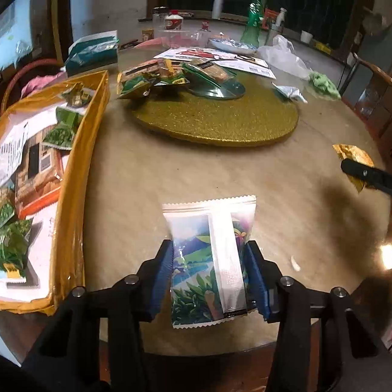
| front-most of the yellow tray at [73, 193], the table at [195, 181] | The yellow tray |
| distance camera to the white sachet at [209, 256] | 4 in |
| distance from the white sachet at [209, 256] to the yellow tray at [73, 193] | 4 in |
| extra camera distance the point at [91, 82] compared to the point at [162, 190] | 1 in |
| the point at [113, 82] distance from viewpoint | 13 in |
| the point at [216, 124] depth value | 9 in |
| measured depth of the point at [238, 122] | 9 in |
